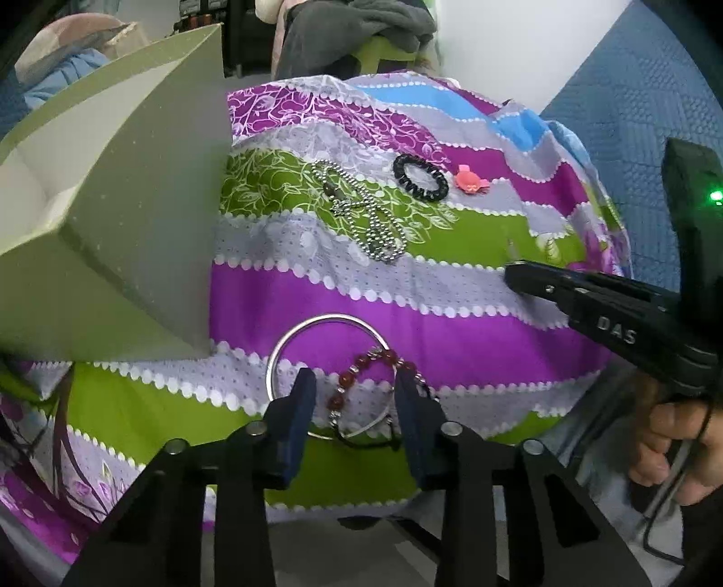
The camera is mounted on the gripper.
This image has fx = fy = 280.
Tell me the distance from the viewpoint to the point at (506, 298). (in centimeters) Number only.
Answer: 16.8
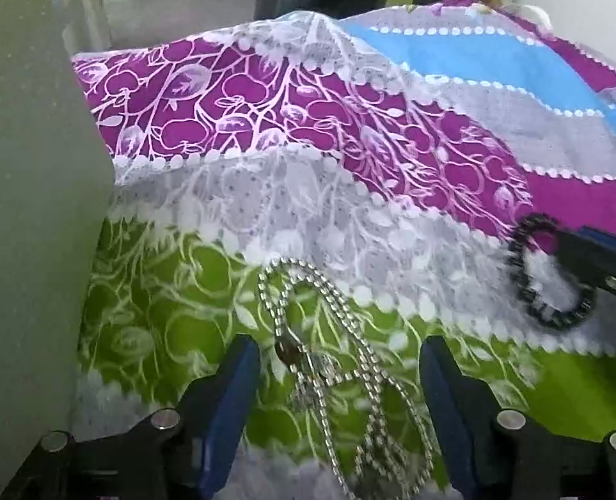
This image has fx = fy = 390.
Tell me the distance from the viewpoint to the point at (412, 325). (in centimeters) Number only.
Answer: 14.3
